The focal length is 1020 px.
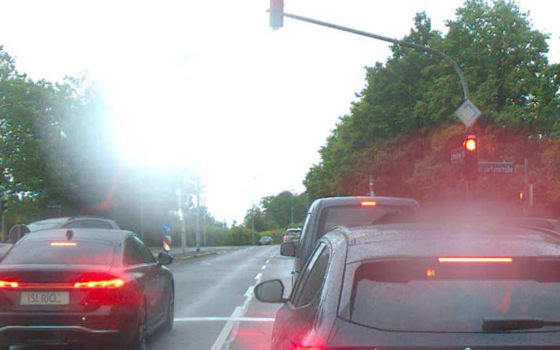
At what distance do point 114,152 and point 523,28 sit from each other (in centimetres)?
3431

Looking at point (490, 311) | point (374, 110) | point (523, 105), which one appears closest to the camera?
point (490, 311)

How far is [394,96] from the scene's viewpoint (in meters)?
70.1

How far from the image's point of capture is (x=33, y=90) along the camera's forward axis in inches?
2826

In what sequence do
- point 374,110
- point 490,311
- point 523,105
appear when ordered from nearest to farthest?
point 490,311, point 523,105, point 374,110

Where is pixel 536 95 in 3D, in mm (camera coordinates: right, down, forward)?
(15698, -4637, 61636)

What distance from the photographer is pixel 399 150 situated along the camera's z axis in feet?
211

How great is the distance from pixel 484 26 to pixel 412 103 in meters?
8.41

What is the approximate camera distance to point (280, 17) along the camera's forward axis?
63.8 ft

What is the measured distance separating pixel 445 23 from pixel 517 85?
6192mm

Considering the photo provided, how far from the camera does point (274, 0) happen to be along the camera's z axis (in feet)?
63.4

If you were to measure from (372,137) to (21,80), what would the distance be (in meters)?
25.6

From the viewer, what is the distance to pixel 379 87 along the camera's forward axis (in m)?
67.5

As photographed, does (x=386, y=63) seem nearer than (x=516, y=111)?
No

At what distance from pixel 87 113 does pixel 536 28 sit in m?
36.5

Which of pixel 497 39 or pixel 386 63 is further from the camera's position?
pixel 386 63

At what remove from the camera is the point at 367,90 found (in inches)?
2755

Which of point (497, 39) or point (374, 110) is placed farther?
point (374, 110)

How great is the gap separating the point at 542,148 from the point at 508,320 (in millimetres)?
54974

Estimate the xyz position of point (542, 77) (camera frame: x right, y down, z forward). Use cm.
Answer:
(1384, -489, 5309)

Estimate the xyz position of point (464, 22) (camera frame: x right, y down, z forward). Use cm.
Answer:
(1112, -870, 6105)

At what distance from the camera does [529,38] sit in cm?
5979

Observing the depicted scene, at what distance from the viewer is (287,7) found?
19461 millimetres
